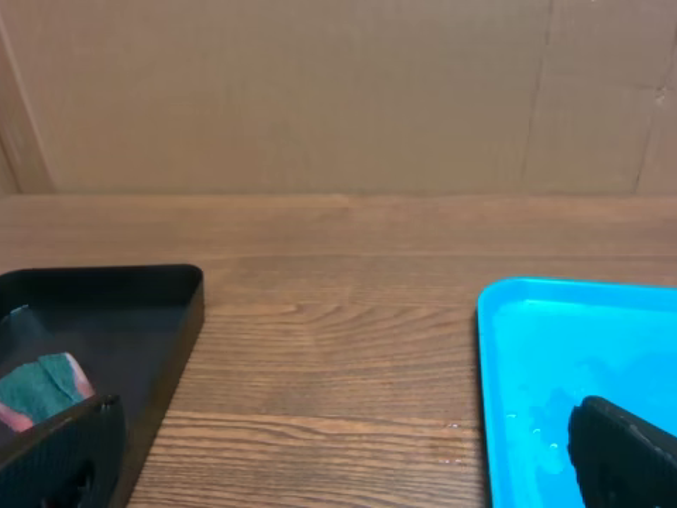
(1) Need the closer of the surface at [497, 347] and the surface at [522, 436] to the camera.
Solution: the surface at [522, 436]
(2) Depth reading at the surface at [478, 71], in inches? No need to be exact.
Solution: approximately 21 inches
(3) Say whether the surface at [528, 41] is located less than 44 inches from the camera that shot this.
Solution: yes
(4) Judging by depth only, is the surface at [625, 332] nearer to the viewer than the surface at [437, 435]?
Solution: no
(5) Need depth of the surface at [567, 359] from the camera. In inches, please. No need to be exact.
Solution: approximately 13 inches
